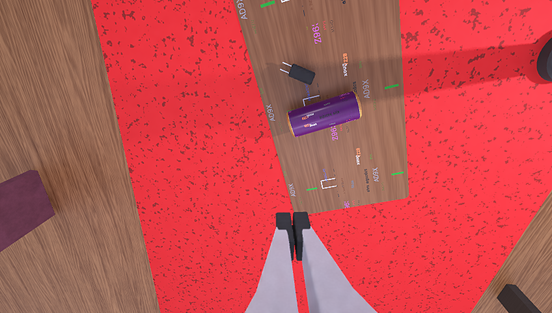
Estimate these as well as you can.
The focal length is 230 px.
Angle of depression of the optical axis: 65 degrees
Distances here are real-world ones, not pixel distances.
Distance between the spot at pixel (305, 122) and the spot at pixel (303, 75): 8cm
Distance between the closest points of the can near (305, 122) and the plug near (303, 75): 3cm
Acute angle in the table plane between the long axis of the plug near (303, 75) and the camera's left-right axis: 21 degrees
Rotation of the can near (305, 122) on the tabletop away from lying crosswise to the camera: 19 degrees
